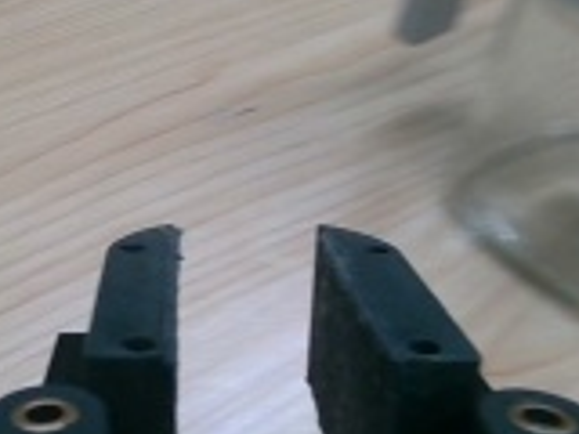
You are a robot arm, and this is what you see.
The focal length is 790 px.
Checking: how far is the spot at <472, 388> from my camera right now, in inches? Tell me briefly.

In camera coordinates, the spot at <472, 388> has a depth of 3.1 inches.

Give the depth of the spot at <367, 377> relative to the camera. (Unit: inches) Tell me briefly.

The estimated depth of the spot at <367, 377> from the camera is 3.3 inches.

From where this photo was taken, how far away is the spot at <454, 345>, in inches? Tell me briefly.

Along the camera's viewing axis, the spot at <454, 345> is 3.2 inches out.

